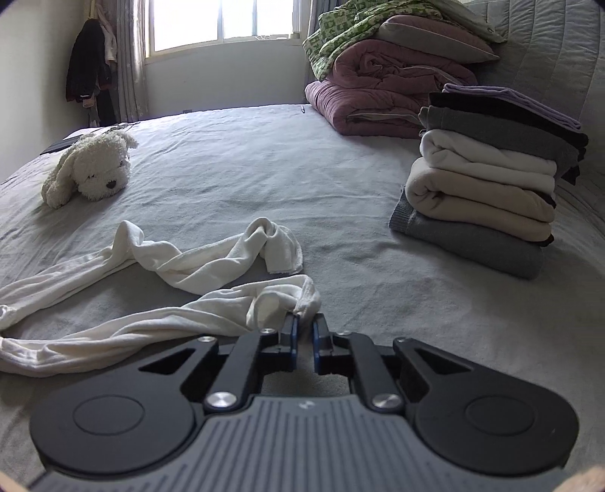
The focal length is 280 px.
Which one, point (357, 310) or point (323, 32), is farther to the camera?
point (323, 32)

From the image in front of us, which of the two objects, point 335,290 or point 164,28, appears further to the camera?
point 164,28

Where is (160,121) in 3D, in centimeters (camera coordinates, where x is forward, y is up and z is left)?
(111.6, 62.4, 68.8)

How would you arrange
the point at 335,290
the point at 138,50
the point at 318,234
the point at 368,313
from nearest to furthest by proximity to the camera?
1. the point at 368,313
2. the point at 335,290
3. the point at 318,234
4. the point at 138,50

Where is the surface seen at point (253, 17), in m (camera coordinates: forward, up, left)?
(1.788, 2.041, 0.440)

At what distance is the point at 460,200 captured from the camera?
28.4 cm

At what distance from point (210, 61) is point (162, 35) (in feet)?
2.106

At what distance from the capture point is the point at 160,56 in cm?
177.5

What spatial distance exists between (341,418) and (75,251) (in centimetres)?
40.1

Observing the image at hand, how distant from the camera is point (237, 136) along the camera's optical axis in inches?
28.71

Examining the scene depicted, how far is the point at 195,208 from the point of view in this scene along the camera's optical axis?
0.380 meters

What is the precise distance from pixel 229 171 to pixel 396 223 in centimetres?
32.2

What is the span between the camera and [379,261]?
0.284 metres

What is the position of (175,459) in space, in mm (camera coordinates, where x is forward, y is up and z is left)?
(37, -38, 23)

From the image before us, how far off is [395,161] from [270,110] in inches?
30.80

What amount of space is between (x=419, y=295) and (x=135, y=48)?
8.808ft

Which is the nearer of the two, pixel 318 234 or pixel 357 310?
pixel 357 310

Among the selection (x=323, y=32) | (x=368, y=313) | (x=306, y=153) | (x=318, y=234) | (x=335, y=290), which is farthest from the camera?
(x=323, y=32)

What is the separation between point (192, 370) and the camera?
2.64 inches

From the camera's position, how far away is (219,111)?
1.206 meters

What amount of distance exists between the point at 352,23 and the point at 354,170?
2.424ft

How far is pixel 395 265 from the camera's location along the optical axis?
27.7 centimetres

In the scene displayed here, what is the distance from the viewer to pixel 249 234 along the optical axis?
0.902 feet
